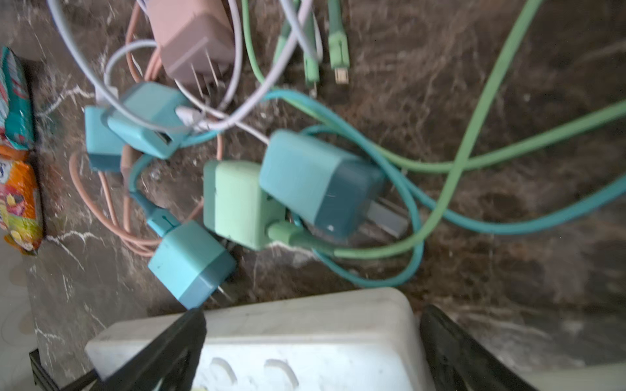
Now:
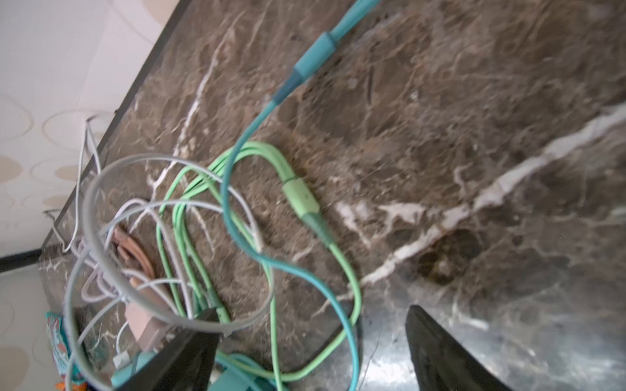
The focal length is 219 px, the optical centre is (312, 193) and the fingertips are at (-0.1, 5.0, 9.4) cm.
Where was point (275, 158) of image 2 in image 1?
out of view
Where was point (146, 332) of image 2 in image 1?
[184, 35]
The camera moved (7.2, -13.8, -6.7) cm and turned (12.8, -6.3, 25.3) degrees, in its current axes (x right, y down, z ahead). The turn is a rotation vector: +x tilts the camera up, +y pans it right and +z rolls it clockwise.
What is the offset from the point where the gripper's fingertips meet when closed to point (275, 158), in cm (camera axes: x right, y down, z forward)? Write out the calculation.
In image 1: out of view, so can't triangulate
Estimated depth ~ 13.0 cm
Right of the camera ~ -2.2 cm
Down from the camera ~ -1.9 cm
Offset = (right, down, depth) - fingertips = (-2.2, -1.9, 13.0) - (-0.1, 5.0, 9.4) = (-2.1, -6.9, 3.6) cm
Would the fingertips close on that exact spot? no
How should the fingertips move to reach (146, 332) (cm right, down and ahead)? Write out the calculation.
In image 1: (184, 35)
Lens distortion: small, but non-square pixels can throw off triangulation
Estimated depth ~ 20.8 cm
Right of the camera ~ -15.9 cm
Down from the camera ~ 12.4 cm
Offset = (right, down, depth) - fingertips = (-15.9, 12.4, 20.8) - (-0.1, 5.0, 9.4) = (-15.8, 7.4, 11.4) cm
Would the fingertips close on that exact spot? no
